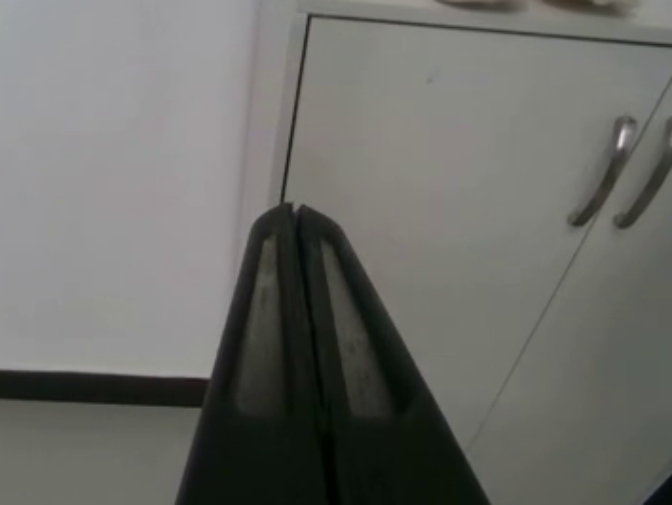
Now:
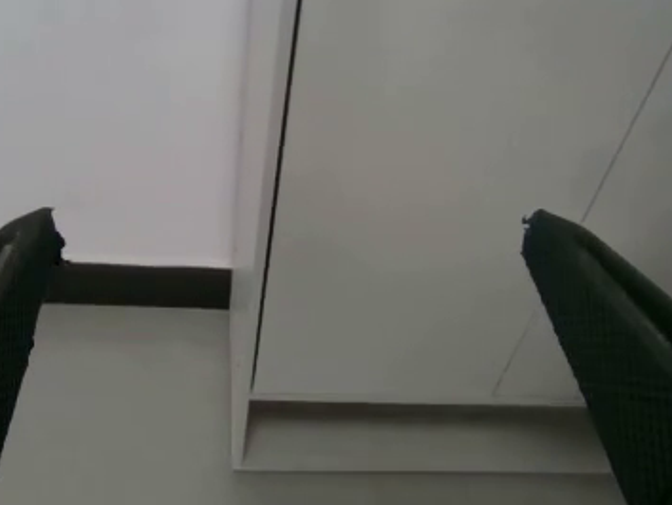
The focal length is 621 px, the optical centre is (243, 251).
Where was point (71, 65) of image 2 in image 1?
[94, 239]
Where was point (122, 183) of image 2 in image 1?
[132, 318]
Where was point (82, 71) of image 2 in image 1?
[103, 243]
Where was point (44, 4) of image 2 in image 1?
[75, 198]
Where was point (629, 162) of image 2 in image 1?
[511, 394]
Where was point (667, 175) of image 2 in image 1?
[540, 401]
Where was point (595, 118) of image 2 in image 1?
[485, 371]
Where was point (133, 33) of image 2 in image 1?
[146, 218]
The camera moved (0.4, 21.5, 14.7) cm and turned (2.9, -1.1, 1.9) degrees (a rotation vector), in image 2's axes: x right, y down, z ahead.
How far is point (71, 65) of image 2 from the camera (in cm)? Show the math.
In image 1: (94, 239)
Lens distortion: small
Without the rotation = (94, 239) rotated by (-2.9, 1.1, -1.9) degrees = (107, 275)
Parallax in y = 275 - 65 = 210 px
Pixels from centre = 275 - 251 = 24 px
Depth = (focal length * move down - pixels from centre * move ahead) / parallax = (621 * 21.5 - 24 * 14.7) / 210 = (13351.5 - 352.8) / 210 = 12998.7 / 210 = 61.9 cm
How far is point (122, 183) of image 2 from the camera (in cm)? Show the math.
In image 1: (132, 318)
Lens distortion: small
Without the rotation = (132, 318) rotated by (-2.9, 1.1, -1.9) degrees = (146, 353)
Parallax in y = 353 - 183 = 170 px
Pixels from centre = 353 - 251 = 102 px
Depth = (focal length * move down - pixels from centre * move ahead) / parallax = (621 * 21.5 - 102 * 14.7) / 170 = (13351.5 - 1499.4) / 170 = 11852.1 / 170 = 69.7 cm
